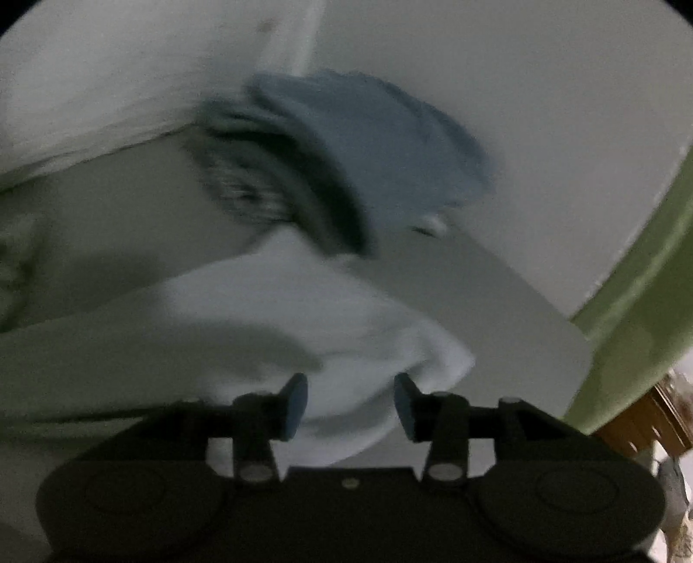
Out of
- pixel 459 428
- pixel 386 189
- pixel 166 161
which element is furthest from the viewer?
pixel 166 161

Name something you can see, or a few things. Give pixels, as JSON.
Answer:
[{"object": "grey garment", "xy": [312, 320]}]

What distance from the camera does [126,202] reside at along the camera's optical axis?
0.279 meters

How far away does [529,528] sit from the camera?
0.118ft

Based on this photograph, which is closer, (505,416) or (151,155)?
(505,416)

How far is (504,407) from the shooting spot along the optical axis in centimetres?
8.3

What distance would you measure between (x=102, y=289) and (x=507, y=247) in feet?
1.539

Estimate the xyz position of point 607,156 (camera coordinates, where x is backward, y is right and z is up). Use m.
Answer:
(-0.271, 0.307, 0.173)

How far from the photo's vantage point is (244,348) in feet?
0.641

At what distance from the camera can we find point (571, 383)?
0.293 m

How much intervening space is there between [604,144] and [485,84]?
0.580ft

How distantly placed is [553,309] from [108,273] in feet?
1.668

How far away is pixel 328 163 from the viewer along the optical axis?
0.226 meters

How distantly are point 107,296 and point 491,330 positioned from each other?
1.161ft

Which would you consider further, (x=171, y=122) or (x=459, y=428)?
(x=171, y=122)

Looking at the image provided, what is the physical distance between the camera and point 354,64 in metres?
0.468

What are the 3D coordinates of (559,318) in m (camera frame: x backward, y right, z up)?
(-0.369, 0.275, -0.025)

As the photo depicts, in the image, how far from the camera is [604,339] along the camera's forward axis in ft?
1.218
